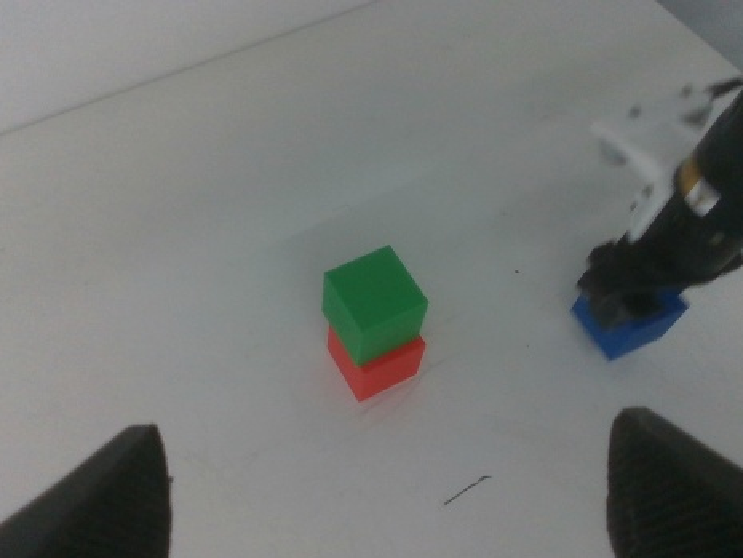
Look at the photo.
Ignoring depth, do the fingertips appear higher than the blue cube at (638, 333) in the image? No.
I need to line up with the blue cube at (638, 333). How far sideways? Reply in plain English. The lateral offset of the blue cube at (638, 333) from the gripper fingertips is 18.3 cm to the right.
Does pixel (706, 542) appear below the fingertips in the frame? Yes.
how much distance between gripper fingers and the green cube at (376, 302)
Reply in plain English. From the end effector fingertips to the green cube at (376, 302) it is 32.7 cm.
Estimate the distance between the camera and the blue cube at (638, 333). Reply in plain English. The blue cube at (638, 333) has a depth from the camera of 50.6 cm.
